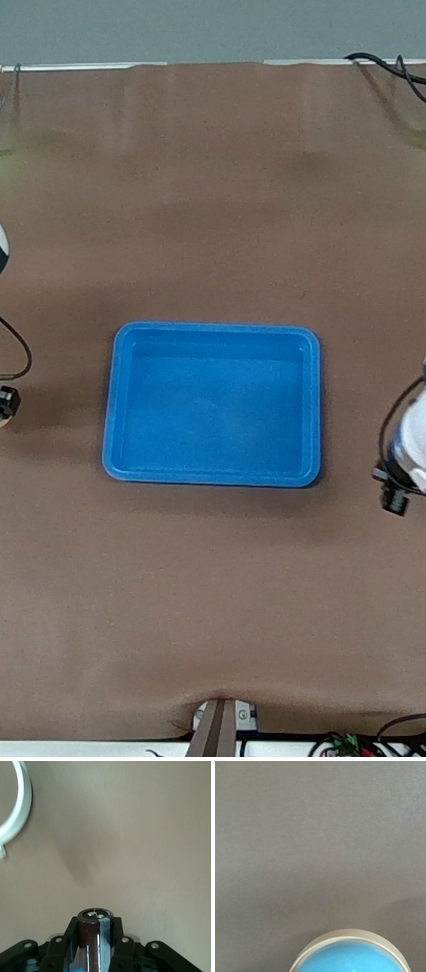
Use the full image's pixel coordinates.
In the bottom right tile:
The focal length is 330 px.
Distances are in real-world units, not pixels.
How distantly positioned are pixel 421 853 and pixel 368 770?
65mm

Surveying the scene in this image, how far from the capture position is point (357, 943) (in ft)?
0.445

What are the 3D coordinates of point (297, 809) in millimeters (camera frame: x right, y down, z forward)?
(-14, -37, 220)

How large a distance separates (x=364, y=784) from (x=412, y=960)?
0.405ft

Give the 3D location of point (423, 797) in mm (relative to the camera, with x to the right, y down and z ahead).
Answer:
(68, -46, 209)

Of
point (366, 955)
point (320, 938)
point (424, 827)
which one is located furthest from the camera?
point (424, 827)

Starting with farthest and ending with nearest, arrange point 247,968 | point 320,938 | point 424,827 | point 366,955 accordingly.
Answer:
1. point 247,968
2. point 424,827
3. point 320,938
4. point 366,955

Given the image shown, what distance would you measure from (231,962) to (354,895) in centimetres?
9.7

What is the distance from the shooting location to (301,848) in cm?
22.2

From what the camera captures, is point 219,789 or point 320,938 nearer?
point 320,938

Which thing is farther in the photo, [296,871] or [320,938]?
[296,871]

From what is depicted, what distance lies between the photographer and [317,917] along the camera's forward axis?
0.223 meters

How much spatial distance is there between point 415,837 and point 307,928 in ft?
0.314

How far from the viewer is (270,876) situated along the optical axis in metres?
0.226

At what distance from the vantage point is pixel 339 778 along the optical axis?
21.5 cm

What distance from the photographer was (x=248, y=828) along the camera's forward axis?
0.740 feet

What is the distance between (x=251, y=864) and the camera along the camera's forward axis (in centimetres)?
22.7

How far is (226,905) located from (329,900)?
0.070 m

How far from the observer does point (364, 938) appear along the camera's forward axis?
0.145 meters

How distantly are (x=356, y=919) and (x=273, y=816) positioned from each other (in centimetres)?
8.8

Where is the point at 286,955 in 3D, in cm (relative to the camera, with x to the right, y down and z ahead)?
(-2.3, 6.2, 22.8)

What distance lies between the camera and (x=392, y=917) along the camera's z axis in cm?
21.7
